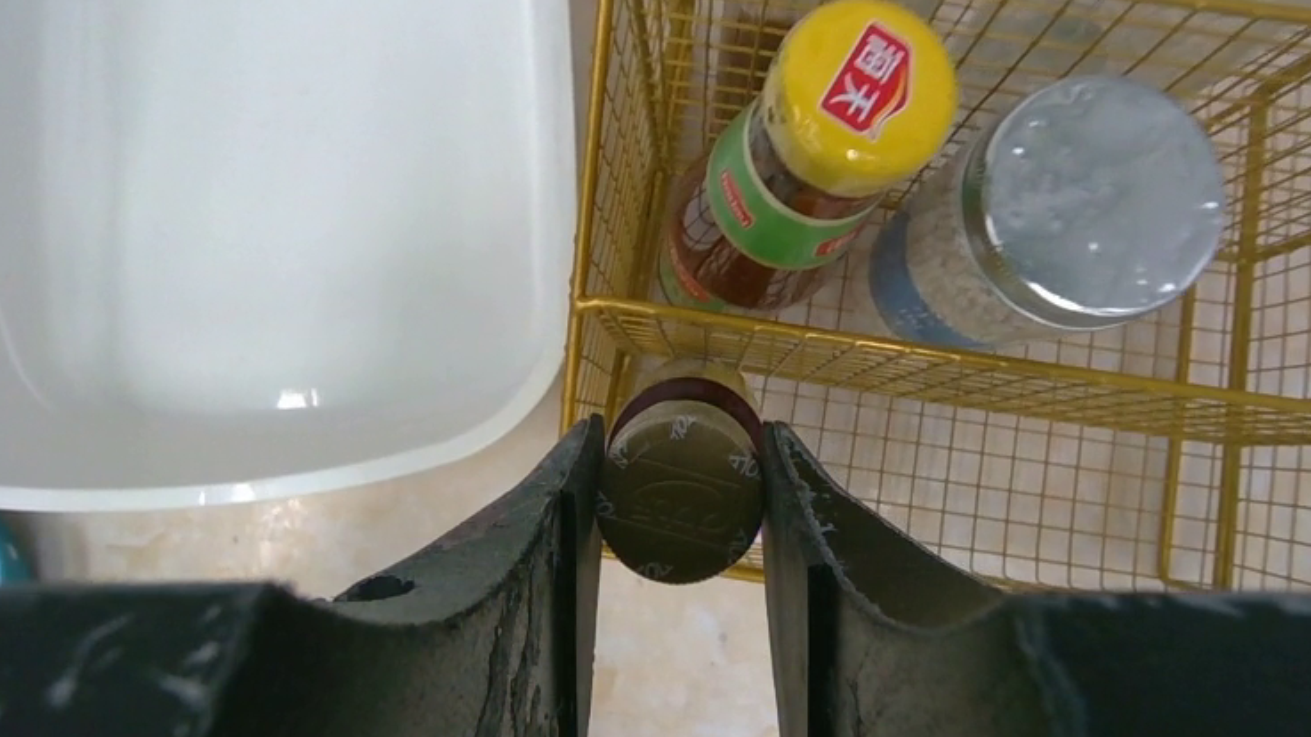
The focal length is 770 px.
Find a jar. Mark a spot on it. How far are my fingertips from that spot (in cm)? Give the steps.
Where the fingertips would meet: at (686, 435), depth ≈ 14.9 cm
Jar: at (1053, 235), depth ≈ 17.1 cm
Forward = object depth − fingertip depth = 17.1 − 14.9 = 2.2 cm
Right of the fingertips ≈ 8.2 cm
Down from the fingertips ≈ -4.1 cm
Distance = √(forward² + right² + down²) = √(2.2² + 8.2² + (-4.1)²) = 9.4 cm
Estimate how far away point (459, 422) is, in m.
0.294
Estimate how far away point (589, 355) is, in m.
0.233
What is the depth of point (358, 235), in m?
0.357
